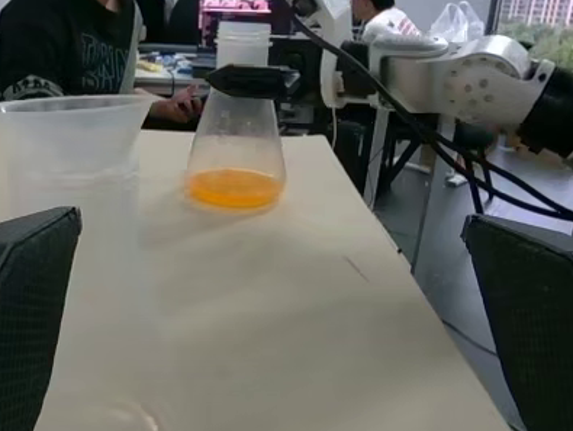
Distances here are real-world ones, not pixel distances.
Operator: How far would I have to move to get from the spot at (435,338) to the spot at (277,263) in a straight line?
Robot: 131 millimetres
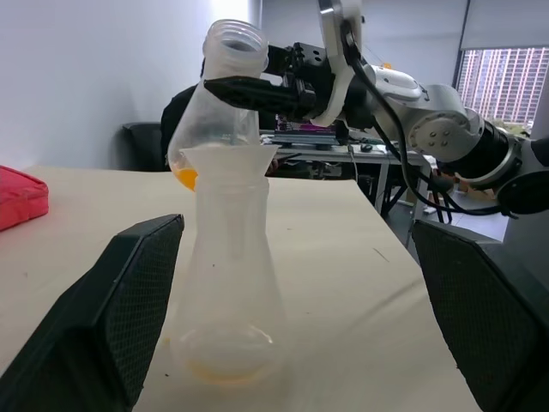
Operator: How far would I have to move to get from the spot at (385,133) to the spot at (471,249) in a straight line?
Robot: 253 millimetres
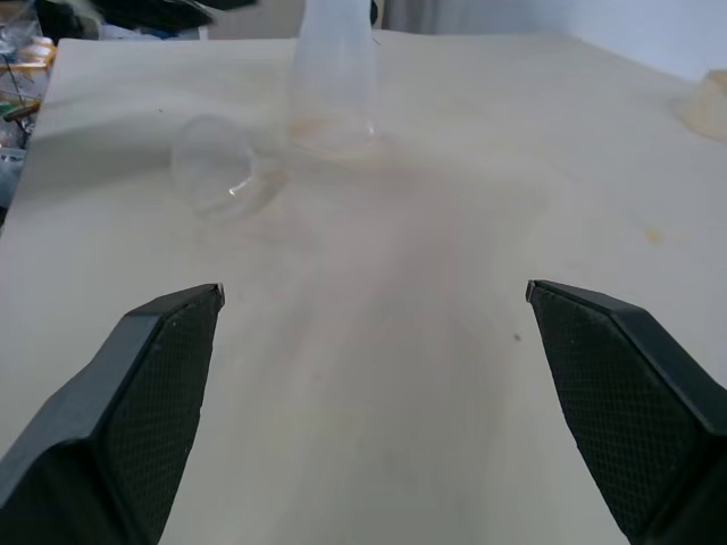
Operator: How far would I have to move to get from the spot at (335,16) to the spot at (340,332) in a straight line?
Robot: 250 millimetres
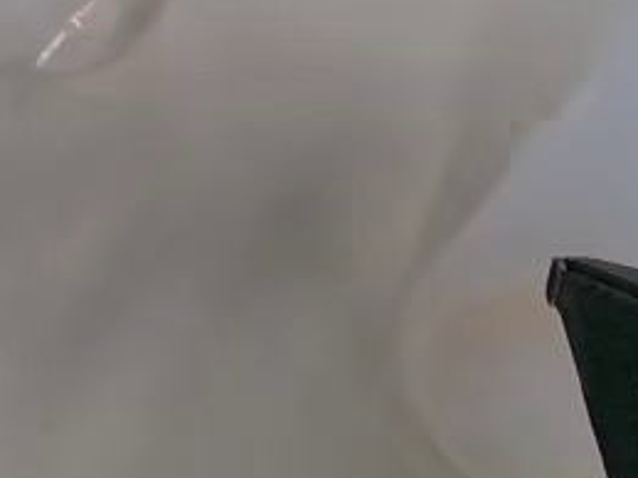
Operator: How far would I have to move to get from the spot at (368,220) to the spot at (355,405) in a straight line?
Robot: 69 millimetres
